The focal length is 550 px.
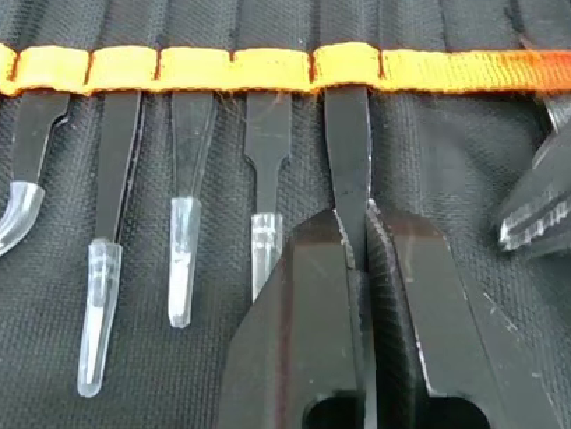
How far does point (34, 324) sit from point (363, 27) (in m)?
0.090

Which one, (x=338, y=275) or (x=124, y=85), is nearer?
(x=338, y=275)

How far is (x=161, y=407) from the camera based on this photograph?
0.310 ft

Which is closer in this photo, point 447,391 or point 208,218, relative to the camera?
point 447,391

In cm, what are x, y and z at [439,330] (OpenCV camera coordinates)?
(1.8, 1.3, 6.5)

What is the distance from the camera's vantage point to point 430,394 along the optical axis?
2.30 inches

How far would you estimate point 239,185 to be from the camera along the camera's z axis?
0.358 feet

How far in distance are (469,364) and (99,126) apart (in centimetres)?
8.6

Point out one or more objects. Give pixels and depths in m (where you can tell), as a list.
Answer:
- orange band (197, 67)
- slim black tweezers (348, 144): 0.110 m

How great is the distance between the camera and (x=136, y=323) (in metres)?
0.100

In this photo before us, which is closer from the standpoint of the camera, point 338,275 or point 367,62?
point 338,275

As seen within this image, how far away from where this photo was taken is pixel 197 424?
3.67 inches

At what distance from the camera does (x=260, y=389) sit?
0.063m

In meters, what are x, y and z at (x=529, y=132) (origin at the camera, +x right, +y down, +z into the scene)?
(0.052, -0.018, 0.115)

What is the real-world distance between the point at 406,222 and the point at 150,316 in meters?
0.048

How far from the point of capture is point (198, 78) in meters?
0.115

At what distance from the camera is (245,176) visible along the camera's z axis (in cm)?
11.0
